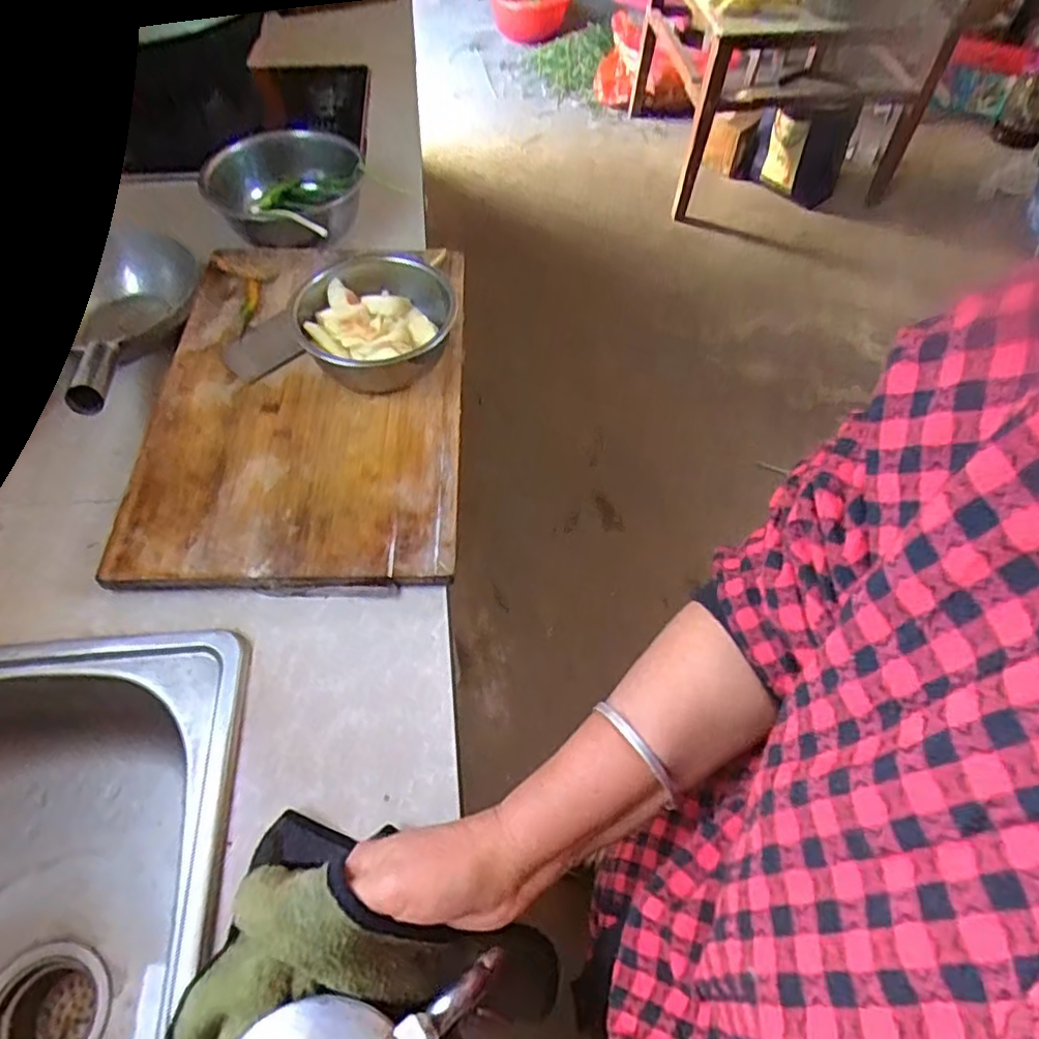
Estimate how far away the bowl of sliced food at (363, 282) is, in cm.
71.6
